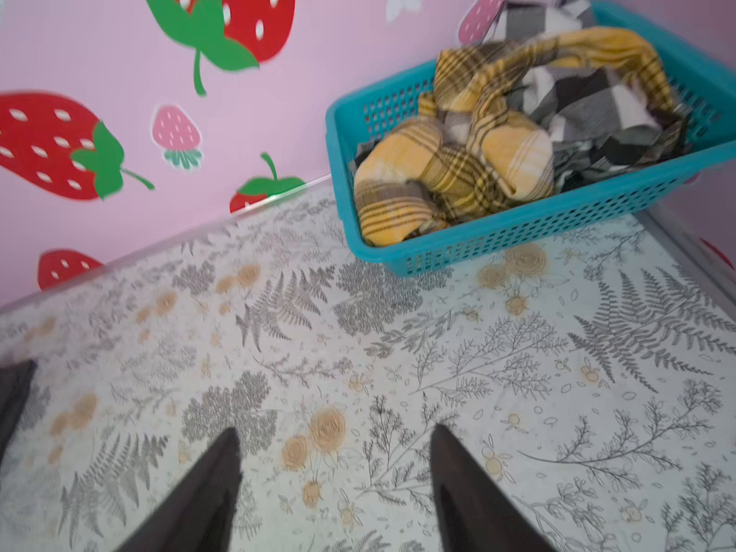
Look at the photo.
### I need to know: is pixel (165, 202) nearer the camera than pixel (651, 249) is? Yes or no?
no

### Point to a teal basket, then give the depth in cm.
(520, 239), 36 cm

### Please compute the straight-line distance between pixel (13, 64) and pixel (253, 134). Report lengths in cm. A rough figure will do. Answer in a sentence.
distance from pixel (13, 64) to pixel (253, 134) is roughly 28 cm

